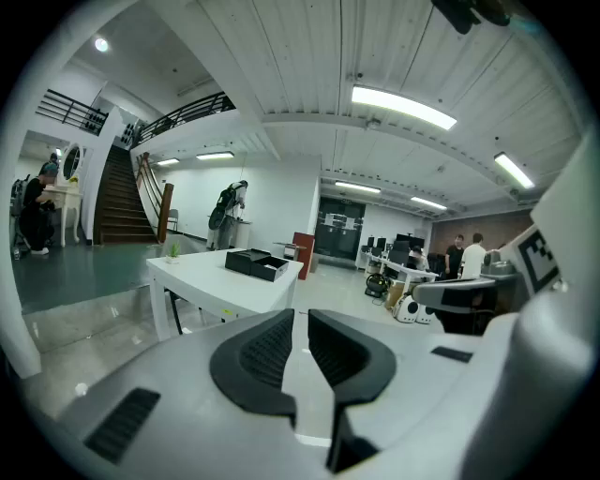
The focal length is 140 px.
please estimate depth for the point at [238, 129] roughly 2380 mm
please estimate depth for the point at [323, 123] roughly 1808 mm
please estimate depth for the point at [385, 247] roughly 3341 mm
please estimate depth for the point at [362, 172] roughly 3459 mm
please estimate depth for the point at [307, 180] roughly 3212 mm
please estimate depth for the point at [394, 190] roughly 3522 mm
